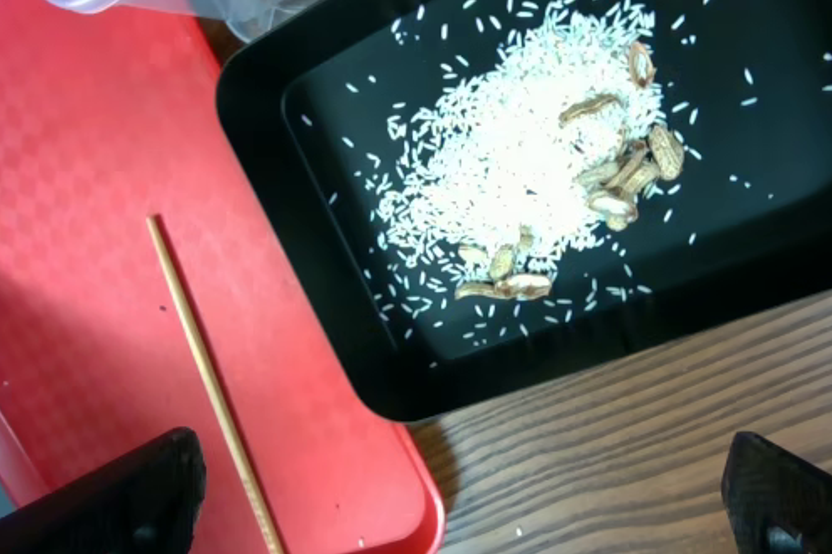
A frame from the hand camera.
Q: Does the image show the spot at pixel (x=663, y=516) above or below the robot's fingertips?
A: below
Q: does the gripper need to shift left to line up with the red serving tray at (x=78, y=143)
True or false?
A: true
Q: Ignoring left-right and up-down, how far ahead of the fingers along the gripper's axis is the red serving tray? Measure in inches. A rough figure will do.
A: 9 inches
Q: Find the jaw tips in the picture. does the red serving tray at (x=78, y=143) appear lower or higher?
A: higher
